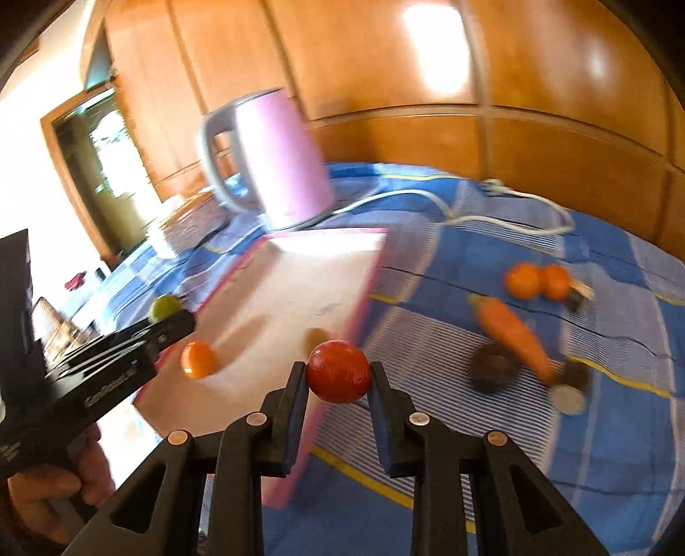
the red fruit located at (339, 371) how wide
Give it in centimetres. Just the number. 2.6
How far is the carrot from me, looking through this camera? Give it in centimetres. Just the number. 17.4
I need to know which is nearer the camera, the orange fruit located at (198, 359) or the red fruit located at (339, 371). red fruit
